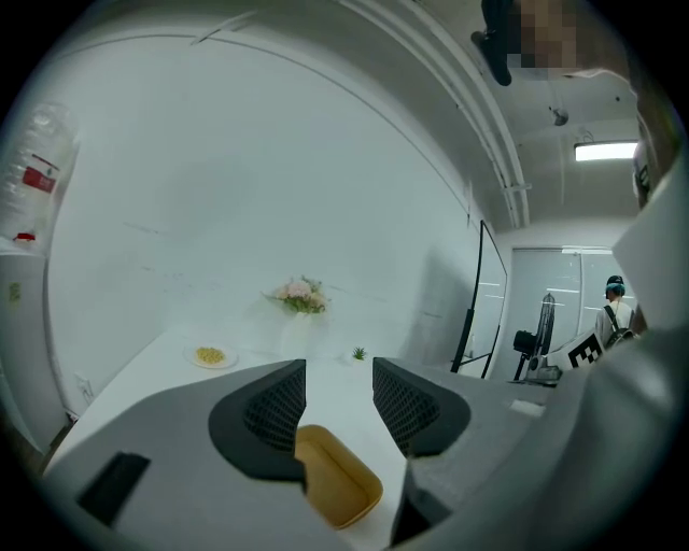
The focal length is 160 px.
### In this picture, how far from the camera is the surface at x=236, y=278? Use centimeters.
I'd estimate 48.1 centimeters.

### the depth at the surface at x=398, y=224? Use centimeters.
About 85.8 centimeters.

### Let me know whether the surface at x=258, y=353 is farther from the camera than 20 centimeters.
yes

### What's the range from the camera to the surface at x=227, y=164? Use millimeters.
About 431 millimeters from the camera.

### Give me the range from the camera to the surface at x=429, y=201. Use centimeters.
It's 102.6 centimeters away.

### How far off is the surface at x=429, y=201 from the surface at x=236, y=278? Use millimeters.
The distance is about 1231 millimeters.

